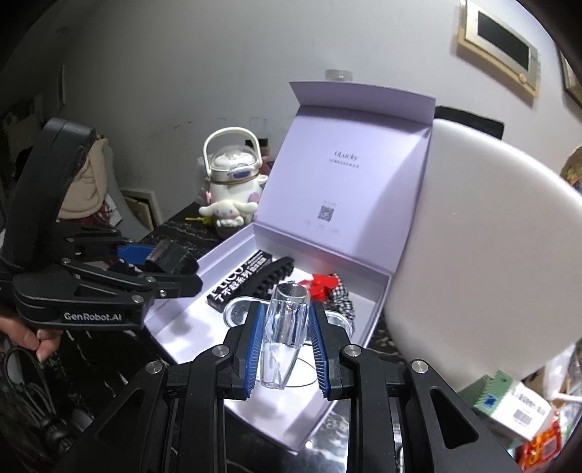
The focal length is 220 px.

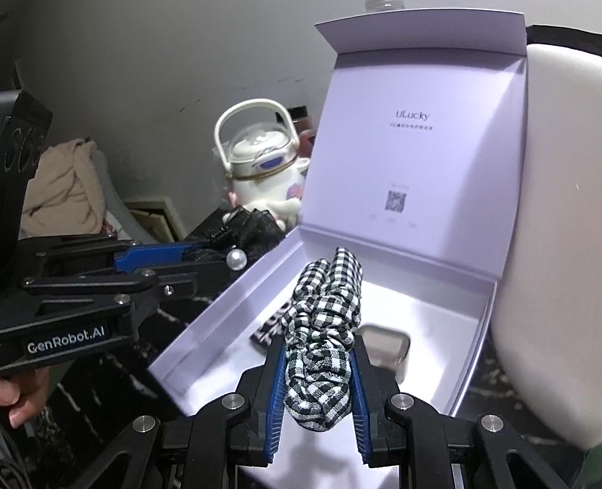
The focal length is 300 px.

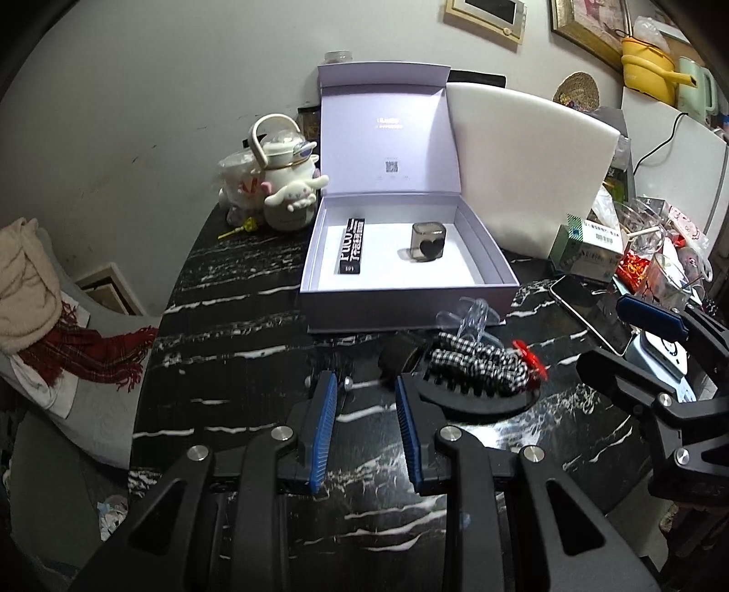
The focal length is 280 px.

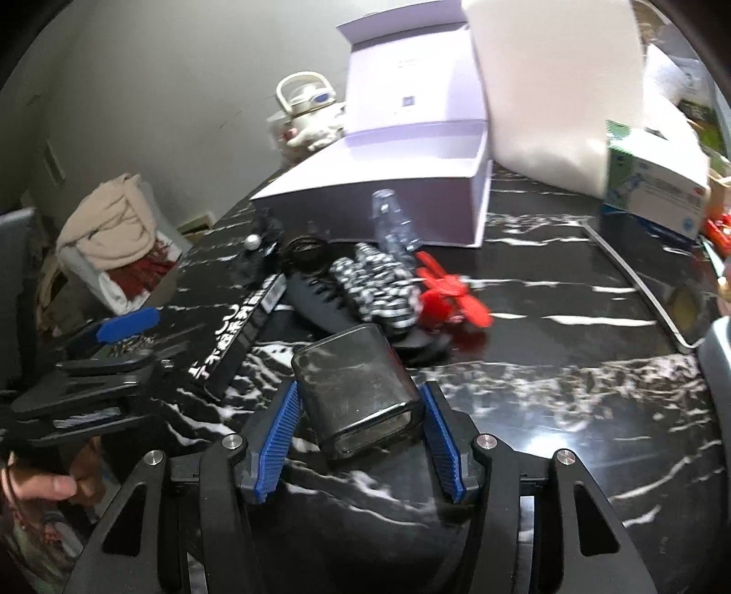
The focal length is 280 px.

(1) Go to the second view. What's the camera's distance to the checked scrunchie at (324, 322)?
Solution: 11.5 cm
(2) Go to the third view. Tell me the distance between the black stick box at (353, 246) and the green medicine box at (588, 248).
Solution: 34.4 cm
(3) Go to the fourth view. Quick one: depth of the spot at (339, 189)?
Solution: 21.3 cm
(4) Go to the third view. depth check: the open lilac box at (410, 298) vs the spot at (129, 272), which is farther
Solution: the spot at (129, 272)
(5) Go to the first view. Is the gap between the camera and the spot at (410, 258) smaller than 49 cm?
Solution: yes
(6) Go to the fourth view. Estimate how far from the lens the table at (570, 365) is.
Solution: 11.4 cm
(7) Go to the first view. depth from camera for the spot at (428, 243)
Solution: 20.0 cm
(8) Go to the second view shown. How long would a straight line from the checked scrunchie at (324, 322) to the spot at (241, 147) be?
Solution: 26.5 cm
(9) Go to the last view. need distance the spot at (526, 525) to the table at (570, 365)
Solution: 8.3 cm
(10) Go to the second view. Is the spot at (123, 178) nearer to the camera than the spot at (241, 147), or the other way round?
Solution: the spot at (241, 147)
